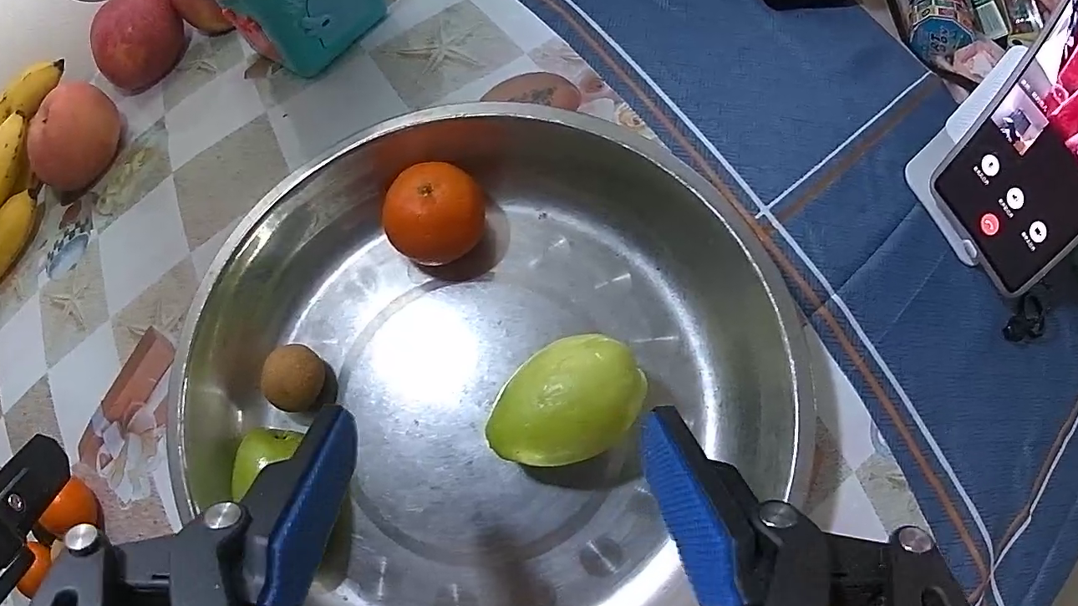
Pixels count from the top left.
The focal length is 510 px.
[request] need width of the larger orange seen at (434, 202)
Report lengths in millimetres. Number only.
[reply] 39
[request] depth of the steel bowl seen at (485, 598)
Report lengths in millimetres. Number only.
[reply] 163
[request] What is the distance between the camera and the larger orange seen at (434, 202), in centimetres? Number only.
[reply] 18.4
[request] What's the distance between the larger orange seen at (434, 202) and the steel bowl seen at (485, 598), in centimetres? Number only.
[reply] 14.8
